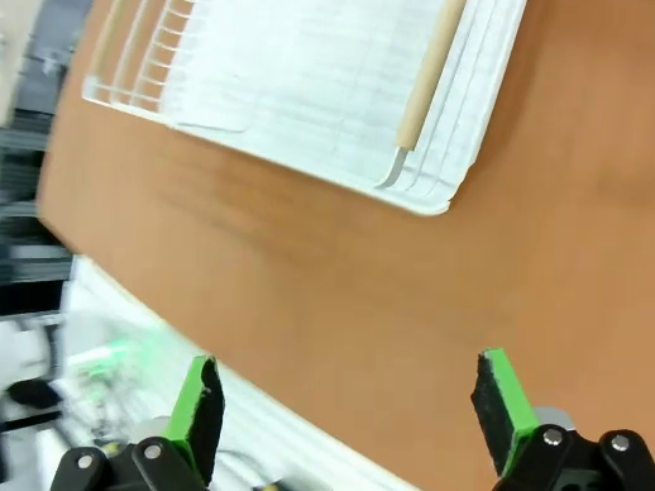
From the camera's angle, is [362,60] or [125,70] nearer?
[362,60]

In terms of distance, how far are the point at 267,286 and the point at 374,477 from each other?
0.921 feet

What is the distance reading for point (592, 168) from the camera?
0.342m

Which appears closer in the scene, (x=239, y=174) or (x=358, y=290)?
(x=358, y=290)

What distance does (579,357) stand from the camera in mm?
341

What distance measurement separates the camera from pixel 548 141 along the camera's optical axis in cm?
36.3

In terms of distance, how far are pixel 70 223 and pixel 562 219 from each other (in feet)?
2.569

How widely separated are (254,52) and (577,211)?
1.350 feet

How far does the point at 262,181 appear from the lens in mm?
520

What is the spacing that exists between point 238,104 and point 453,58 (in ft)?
0.878

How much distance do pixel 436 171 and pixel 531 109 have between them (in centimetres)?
10.5

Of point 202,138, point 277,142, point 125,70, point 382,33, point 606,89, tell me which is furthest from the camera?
point 125,70

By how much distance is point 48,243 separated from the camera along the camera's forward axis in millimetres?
1881

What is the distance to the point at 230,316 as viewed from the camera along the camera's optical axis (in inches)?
21.26

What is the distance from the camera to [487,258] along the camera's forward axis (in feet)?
1.273

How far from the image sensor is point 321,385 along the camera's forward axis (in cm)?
47.1

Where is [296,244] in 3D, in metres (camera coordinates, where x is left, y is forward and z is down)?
(0.033, 0.493, -0.001)

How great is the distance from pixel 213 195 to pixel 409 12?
1.035ft

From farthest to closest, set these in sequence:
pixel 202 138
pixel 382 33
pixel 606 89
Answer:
pixel 202 138 → pixel 382 33 → pixel 606 89

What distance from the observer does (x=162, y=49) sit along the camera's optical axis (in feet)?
2.068

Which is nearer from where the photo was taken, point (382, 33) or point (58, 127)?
point (382, 33)

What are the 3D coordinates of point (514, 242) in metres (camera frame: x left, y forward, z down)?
(-0.161, 0.376, -0.003)

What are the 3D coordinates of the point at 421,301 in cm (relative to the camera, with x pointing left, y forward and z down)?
(-8.7, 41.8, 5.2)
